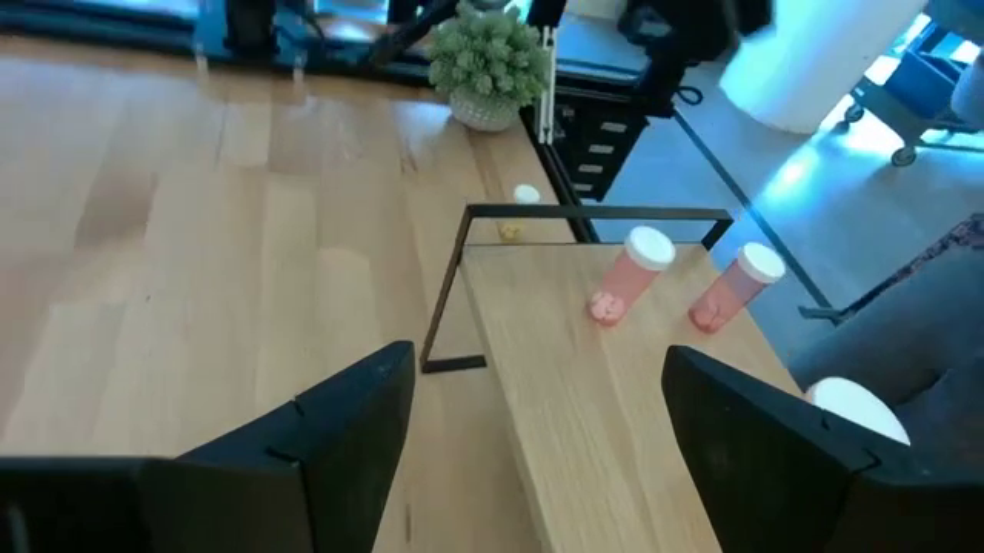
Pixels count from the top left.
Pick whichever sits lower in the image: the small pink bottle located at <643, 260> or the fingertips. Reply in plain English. In the image, the fingertips appear lower than the small pink bottle located at <643, 260>.
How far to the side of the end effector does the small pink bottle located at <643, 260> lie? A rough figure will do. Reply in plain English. For the fingers to line up with the small pink bottle located at <643, 260>, the hand should shift 7 centimeters right.
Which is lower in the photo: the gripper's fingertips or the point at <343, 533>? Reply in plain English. In the photo, the point at <343, 533> appears lower than the gripper's fingertips.
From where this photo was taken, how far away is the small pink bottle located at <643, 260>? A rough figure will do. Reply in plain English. The image puts the small pink bottle located at <643, 260> at a depth of 28 centimeters.
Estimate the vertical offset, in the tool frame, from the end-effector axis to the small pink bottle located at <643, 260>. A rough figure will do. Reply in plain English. The up/down offset of the small pink bottle located at <643, 260> from the tool axis, in the gripper's own frame, is 3 centimeters down.
